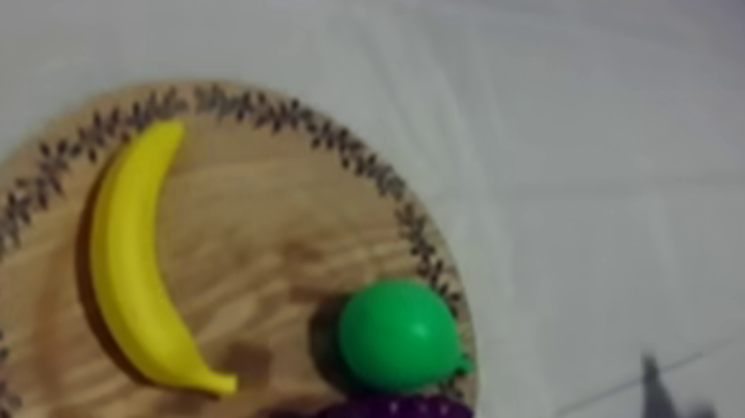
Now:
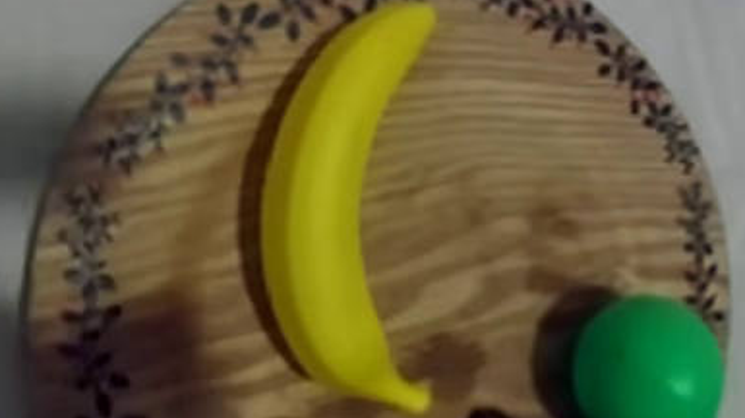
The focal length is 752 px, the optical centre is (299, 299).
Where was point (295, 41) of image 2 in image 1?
[94, 161]
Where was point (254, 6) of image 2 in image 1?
[64, 142]
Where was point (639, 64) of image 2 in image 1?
[342, 133]
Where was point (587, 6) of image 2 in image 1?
[294, 102]
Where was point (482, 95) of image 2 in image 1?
[229, 177]
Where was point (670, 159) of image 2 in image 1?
[383, 193]
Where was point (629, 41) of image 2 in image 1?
[331, 119]
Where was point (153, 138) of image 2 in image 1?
[12, 235]
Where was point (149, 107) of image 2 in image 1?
[6, 216]
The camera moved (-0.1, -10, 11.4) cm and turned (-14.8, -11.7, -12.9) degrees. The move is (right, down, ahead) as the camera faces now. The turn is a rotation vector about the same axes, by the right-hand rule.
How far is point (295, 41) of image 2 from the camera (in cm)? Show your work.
Match in image 1: (94, 161)
Lens distortion: too large to triangulate
Depth by eye ≈ 27.9 cm
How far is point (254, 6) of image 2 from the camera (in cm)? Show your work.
Match in image 1: (64, 142)
Lens distortion: too large to triangulate
Depth by eye ≈ 27.2 cm
